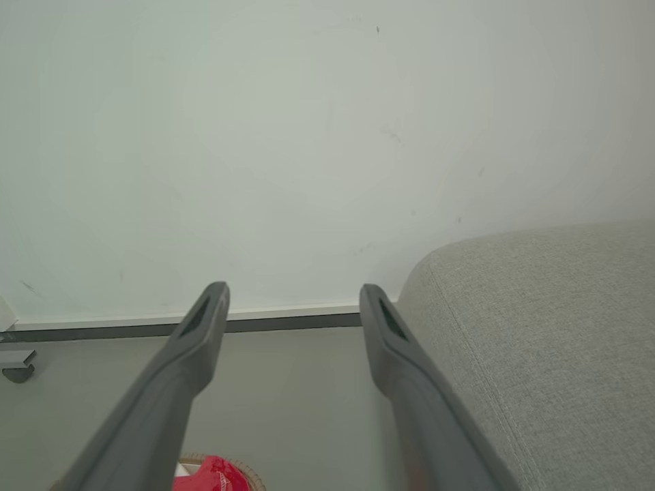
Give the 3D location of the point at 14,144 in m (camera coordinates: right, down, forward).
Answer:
(-0.631, -0.207, 0.614)

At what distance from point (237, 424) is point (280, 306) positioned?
0.925ft

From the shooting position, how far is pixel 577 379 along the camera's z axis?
23.5cm

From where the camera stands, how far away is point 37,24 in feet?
1.725

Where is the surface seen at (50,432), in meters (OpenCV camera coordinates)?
(-0.570, 0.384, 0.591)

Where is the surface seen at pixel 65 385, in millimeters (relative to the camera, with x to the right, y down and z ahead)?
(-623, 331, 700)

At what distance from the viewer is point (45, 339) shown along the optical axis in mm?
832

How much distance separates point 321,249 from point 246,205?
18.4 centimetres

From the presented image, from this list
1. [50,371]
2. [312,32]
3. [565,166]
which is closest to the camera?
[312,32]

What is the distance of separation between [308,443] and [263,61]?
65.9cm

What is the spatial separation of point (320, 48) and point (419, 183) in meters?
0.291

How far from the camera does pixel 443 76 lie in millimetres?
574

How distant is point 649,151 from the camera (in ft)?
2.045

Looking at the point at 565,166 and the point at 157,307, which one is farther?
the point at 157,307

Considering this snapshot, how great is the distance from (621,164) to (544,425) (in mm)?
628

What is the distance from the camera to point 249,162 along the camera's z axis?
63.7 cm

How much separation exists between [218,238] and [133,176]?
20.8cm

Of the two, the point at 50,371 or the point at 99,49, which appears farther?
the point at 50,371

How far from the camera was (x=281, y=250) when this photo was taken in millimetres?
722

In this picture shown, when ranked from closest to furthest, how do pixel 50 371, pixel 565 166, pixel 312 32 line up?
pixel 312 32
pixel 565 166
pixel 50 371

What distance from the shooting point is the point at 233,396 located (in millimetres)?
654

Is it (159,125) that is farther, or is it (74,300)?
(74,300)

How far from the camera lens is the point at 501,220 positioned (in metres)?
0.688
